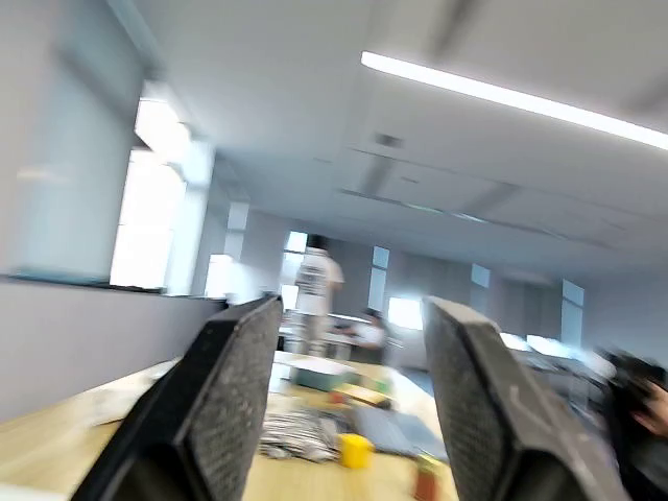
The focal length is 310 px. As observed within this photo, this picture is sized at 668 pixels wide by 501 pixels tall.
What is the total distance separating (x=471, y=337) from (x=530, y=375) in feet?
0.04

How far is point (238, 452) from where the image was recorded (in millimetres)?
69

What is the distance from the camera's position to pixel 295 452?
0.63 meters

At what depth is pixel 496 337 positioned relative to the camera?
0.07 meters

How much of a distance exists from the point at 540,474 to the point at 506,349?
0.073 ft

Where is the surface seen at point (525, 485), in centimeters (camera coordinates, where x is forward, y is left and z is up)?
(5.2, -3.0, -3.5)

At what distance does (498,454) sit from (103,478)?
0.06m

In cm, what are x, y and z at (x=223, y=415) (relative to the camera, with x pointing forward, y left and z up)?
(6.2, 2.4, -2.8)

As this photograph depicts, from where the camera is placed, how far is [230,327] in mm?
69

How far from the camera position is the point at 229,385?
63mm

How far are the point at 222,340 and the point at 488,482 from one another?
0.06m

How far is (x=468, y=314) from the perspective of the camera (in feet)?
0.24

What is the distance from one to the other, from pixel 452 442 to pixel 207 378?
2.18 inches

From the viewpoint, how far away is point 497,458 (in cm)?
5.5

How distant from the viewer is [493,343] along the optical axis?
0.07 metres

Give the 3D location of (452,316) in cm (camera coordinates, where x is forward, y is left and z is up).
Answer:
(7.4, -2.5, -1.0)

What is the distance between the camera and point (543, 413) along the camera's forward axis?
0.05 metres
